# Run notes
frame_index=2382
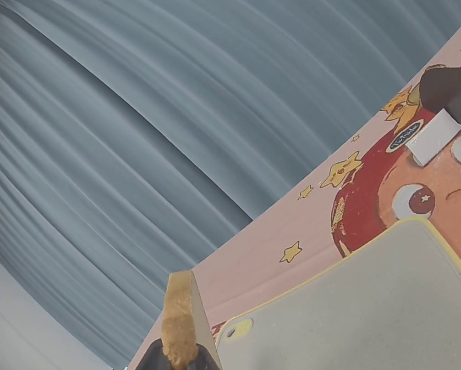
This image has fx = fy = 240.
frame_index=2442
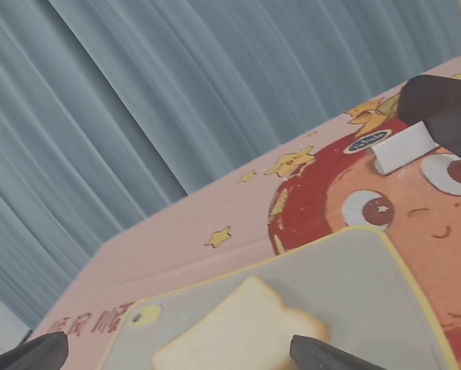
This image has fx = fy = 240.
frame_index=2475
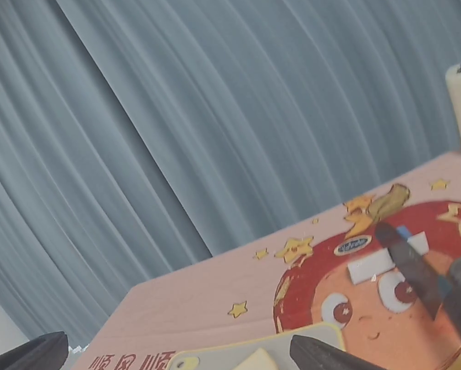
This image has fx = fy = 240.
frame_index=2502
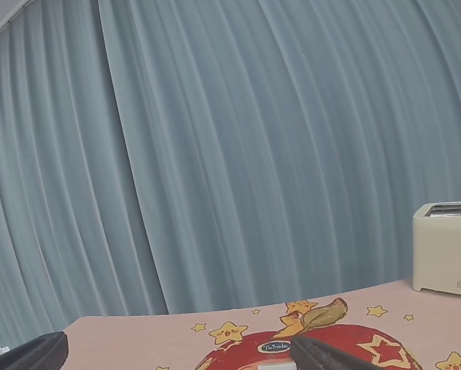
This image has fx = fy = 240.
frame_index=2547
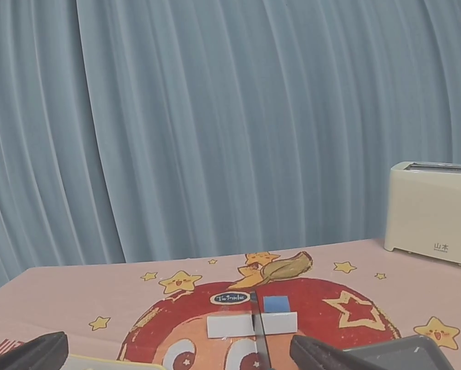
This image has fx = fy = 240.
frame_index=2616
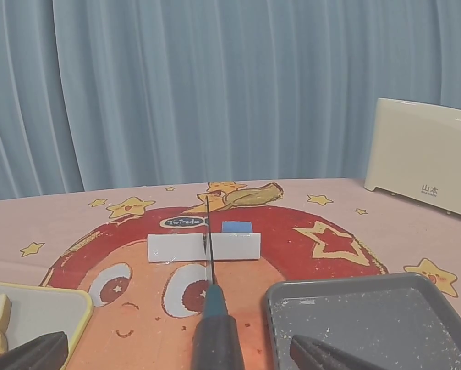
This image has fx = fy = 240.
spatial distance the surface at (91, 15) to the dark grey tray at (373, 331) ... 117.0 centimeters
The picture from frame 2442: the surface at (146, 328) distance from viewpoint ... 18.7 centimeters
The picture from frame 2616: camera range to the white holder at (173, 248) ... 22.9 centimeters
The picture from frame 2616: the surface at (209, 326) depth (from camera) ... 9.3 centimeters
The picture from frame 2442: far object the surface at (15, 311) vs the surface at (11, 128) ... The surface at (15, 311)
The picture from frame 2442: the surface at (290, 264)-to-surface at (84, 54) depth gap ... 66.4 centimeters
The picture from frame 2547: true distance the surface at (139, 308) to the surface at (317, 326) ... 27.6 centimeters
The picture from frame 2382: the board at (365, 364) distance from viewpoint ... 11.5 centimeters
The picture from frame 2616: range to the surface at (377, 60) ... 86.2 centimeters
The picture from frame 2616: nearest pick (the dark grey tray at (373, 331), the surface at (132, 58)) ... The dark grey tray at (373, 331)
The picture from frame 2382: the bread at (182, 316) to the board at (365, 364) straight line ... 12.4 centimeters
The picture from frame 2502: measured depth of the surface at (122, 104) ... 106.6 centimeters
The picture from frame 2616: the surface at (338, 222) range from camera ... 30.8 centimeters
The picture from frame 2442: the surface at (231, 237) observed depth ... 26.6 centimeters
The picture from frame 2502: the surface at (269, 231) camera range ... 102.1 centimeters
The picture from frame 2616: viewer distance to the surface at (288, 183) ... 45.0 centimeters
